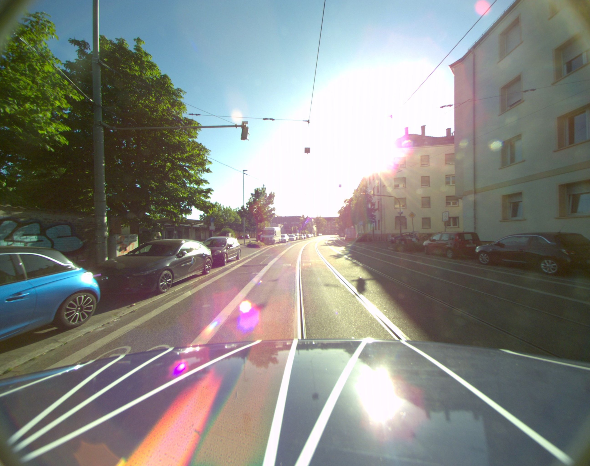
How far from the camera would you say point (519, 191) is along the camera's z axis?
11295 millimetres

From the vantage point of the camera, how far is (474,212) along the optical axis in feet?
46.5

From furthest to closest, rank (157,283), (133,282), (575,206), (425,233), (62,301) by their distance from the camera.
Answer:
(425,233) > (575,206) > (157,283) > (133,282) > (62,301)

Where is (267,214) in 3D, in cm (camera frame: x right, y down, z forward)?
(-342, -250, 2485)

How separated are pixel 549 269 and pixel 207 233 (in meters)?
62.3

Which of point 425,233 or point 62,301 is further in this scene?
point 425,233

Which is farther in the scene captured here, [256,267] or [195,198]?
[195,198]

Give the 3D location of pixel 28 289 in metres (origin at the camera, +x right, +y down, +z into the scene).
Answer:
(-4.03, 0.82, 3.12)

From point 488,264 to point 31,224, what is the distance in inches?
657

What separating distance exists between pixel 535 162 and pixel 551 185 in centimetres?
146

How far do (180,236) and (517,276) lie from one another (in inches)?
2150

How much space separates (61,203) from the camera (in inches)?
343

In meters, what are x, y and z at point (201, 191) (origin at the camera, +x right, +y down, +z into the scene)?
(-6.00, -2.77, 13.17)

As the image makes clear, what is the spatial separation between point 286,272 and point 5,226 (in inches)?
325

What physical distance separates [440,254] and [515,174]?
229 inches

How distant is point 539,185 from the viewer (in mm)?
10354

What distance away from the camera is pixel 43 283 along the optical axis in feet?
11.3

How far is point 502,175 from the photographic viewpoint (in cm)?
1217

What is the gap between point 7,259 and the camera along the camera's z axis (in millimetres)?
3054

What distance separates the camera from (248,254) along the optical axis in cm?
1705

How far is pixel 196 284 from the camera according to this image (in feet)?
24.2

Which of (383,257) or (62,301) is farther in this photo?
(383,257)

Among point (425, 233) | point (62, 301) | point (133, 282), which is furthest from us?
point (425, 233)
